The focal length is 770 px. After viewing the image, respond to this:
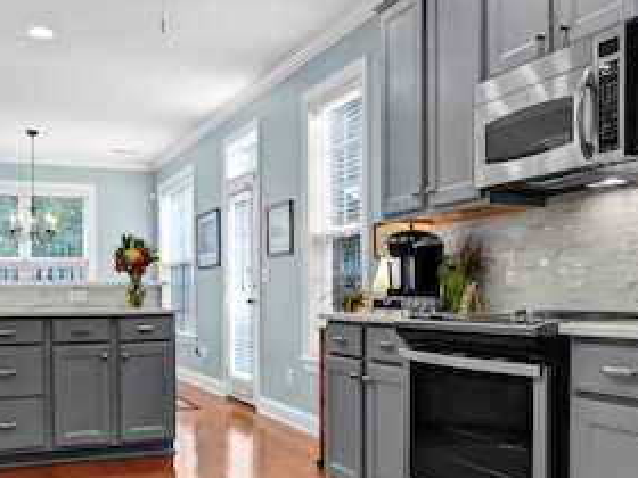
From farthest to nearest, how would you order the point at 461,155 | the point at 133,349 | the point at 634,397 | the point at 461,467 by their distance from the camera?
1. the point at 133,349
2. the point at 461,155
3. the point at 461,467
4. the point at 634,397

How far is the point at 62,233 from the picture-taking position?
32.7 feet

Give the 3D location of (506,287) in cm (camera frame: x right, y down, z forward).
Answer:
(85, 23, 356)

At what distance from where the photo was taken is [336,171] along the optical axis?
17.5 ft

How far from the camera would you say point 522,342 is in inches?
92.8

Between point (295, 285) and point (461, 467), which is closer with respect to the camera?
point (461, 467)

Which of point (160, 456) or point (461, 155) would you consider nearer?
point (461, 155)

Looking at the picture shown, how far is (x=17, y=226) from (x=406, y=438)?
23.3 feet

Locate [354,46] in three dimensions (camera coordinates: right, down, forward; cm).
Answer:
(21, -120, 500)

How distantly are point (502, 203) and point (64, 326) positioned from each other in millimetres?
2505

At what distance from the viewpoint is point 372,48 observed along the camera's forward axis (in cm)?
477

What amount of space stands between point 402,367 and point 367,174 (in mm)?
1889

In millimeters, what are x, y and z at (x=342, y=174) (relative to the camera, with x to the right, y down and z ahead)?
(150, -422, 5228)

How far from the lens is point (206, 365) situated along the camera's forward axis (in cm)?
801

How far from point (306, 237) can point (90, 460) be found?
2.13 metres

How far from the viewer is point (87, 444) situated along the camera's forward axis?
14.1 feet

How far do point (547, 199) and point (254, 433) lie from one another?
115 inches

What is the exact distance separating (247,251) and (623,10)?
4.78m

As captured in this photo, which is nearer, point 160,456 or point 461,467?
point 461,467

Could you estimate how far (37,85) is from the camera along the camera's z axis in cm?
663

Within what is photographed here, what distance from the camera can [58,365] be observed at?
4237 millimetres

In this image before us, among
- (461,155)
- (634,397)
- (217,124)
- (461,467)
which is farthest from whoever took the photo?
(217,124)

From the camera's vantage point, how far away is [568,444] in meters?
2.27
